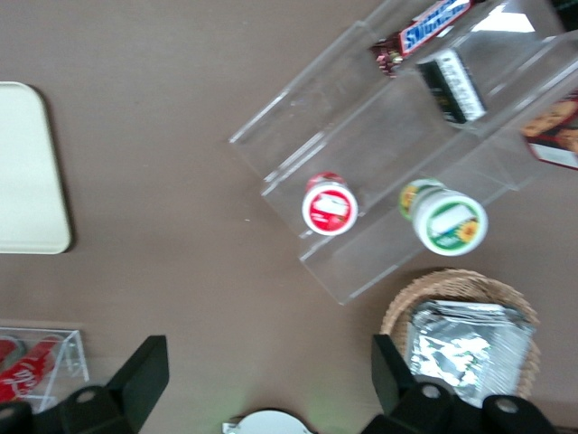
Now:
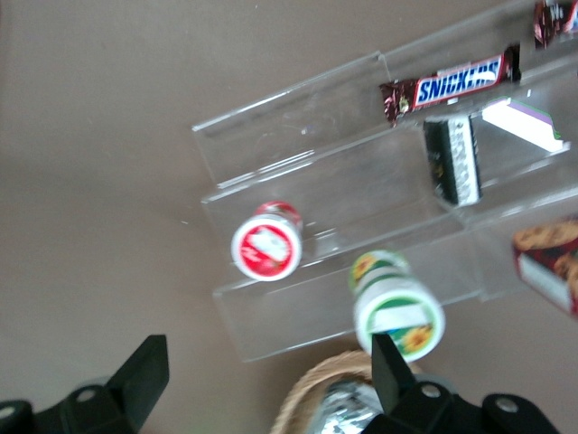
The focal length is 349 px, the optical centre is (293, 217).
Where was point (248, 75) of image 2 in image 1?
[259, 81]
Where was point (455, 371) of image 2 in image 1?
[517, 264]
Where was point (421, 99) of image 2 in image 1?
[409, 46]
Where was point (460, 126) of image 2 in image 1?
[447, 59]
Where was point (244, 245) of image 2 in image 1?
[312, 212]
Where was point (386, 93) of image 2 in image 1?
[376, 53]
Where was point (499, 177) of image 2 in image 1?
[499, 85]
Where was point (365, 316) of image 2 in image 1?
[423, 226]
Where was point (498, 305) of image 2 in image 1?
[535, 195]
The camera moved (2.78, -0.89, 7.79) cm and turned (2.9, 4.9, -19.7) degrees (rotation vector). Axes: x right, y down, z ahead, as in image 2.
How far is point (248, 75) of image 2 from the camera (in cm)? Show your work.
In image 1: (259, 81)
Lens distortion: small
Corrected for the turn = (259, 81) rotated by (-2.9, -4.9, 19.7) degrees = (275, 91)
Shift in x = 275 - 248 = 27 px
Pixels from centre = 275 - 293 = -18 px
Depth = (focal length × move right - pixels from centre × move ahead) / shift = (349 × 2.78 - (-18) × 7.79) / 27 = (970.22 - (-140.22)) / 27 = 1110.44 / 27 = 41.1 cm
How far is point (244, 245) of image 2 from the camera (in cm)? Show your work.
In image 1: (312, 212)
Lens distortion: small
Corrected for the turn = (312, 212) rotated by (-2.9, -4.9, 19.7) degrees = (280, 231)
Shift in x = 280 - 244 = 36 px
Pixels from centre = 280 - 293 = -13 px
Depth = (focal length × move right - pixels from centre × move ahead) / shift = (349 × 2.78 - (-13) × 7.79) / 36 = (970.22 - (-101.27)) / 36 = 1071.49 / 36 = 29.8 cm
